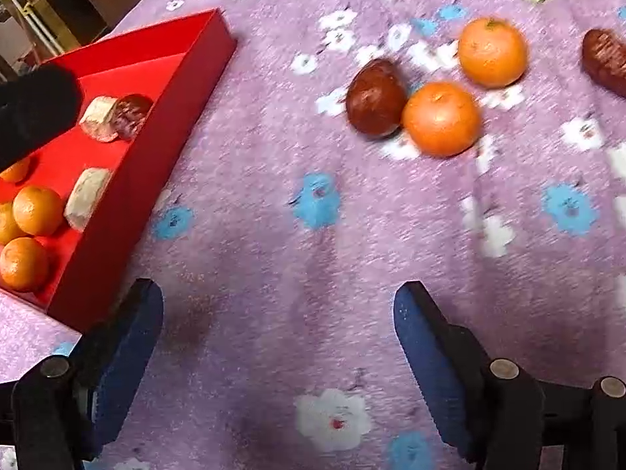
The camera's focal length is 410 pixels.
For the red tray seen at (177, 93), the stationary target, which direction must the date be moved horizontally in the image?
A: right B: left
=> B
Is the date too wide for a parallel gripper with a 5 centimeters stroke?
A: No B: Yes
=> A
